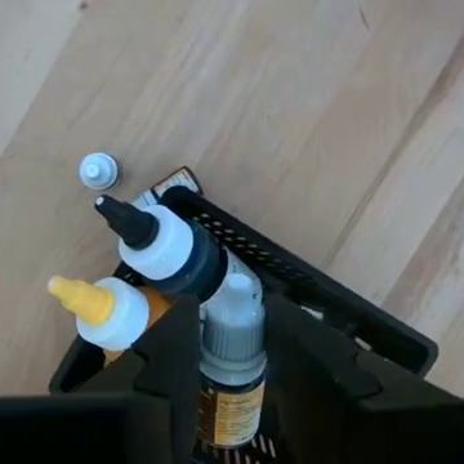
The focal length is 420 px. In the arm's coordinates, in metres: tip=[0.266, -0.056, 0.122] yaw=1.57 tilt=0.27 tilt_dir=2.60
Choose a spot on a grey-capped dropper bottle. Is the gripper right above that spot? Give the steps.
Grey-capped dropper bottle: at (230, 355)
Where the gripper would land: (230, 309)
Error right in the picture: about -0.004 m
Error up in the picture: about -0.005 m
Picture right, in the arm's axes = (cos(yaw), sin(yaw)) = (cos(1.57), sin(1.57)) = (0.001, 1.000)
Picture up, in the arm's axes = (-sin(yaw), cos(yaw)) = (-1.000, 0.001)
Move = error right * picture right + error up * picture up = -0.004 * (0.001, 1.000) + (-0.005) * (-1.000, 0.001) = (0.005, -0.004) m
Goal = tip + move = (0.266, -0.056) + (0.005, -0.004) = (0.271, -0.060) m
Distance to move = sqrt(0.005^2 + (-0.004)^2) = 0.006 m
Lined up (within 0.02 m)? 0.006 < 0.02, so yes
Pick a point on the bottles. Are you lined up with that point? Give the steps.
Bottles: at (143, 258)
Where the gripper would land: (230, 309)
Error right in the picture: about -0.021 m
Error up in the picture: about 0.007 m
Picture right, in the arm's axes = (cos(yaw), sin(yaw)) = (cos(1.57), sin(1.57)) = (0.001, 1.000)
Picture up, in the arm's axes = (-sin(yaw), cos(yaw)) = (-1.000, 0.001)
Move = error right * picture right + error up * picture up = -0.021 * (0.001, 1.000) + 0.007 * (-1.000, 0.001) = (-0.007, -0.021) m
Goal = tip + move = (0.266, -0.056) + (-0.007, -0.021) = (0.259, -0.077) m
Distance to move = sqrt((-0.007)^2 + (-0.021)^2) = 0.022 m
Lined up (within 0.02 m)? 0.022 >= 0.02, so no
